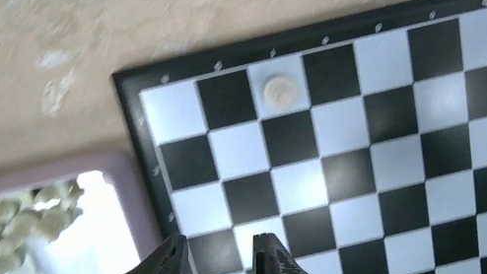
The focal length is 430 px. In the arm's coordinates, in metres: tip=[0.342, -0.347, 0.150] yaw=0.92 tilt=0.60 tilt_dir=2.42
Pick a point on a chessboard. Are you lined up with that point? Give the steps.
Chessboard: pixel (371, 134)
Going straight down, the gripper lands at: (225, 168)
Error right in the picture ≈ 0.089 m
Error up in the picture ≈ 0.021 m
Picture right, in the arm's axes = (cos(yaw), sin(yaw)) = (cos(0.92), sin(0.92)) = (0.606, 0.796)
Picture up, in the arm's axes = (-sin(yaw), cos(yaw)) = (-0.796, 0.606)
Move = error right × picture right + error up × picture up = 0.089 × (0.606, 0.796) + 0.021 × (-0.796, 0.606) = (0.037, 0.084) m
Target = tip + move = (0.342, -0.347) + (0.037, 0.084) = (0.379, -0.263) m
Distance to move = √(0.037² + 0.084²) = 0.092 m
Lined up (within 0.02 m)? 0.092 ≥ 0.02, so no
